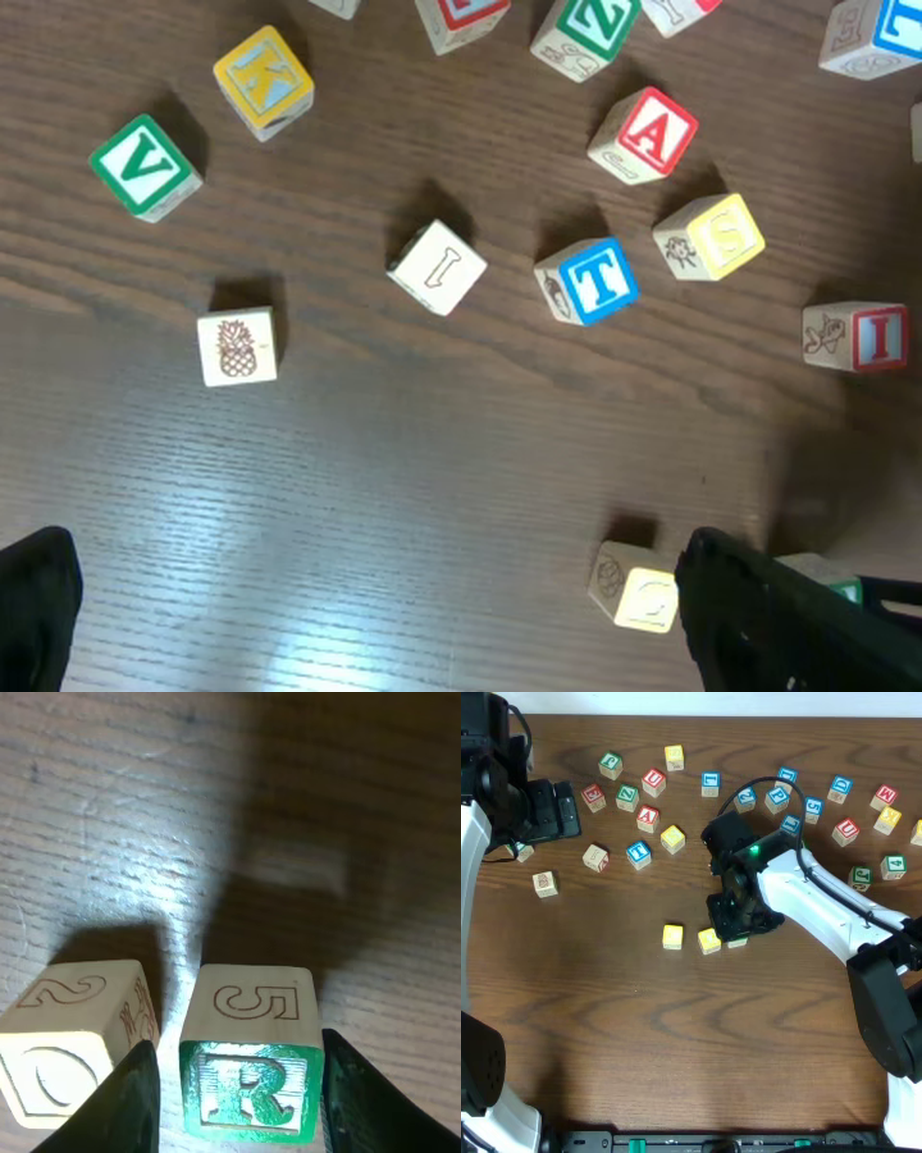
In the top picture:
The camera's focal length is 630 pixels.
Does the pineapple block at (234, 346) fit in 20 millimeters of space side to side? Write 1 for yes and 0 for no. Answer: 0
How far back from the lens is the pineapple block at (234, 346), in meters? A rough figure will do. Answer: Estimated at 0.26 meters.
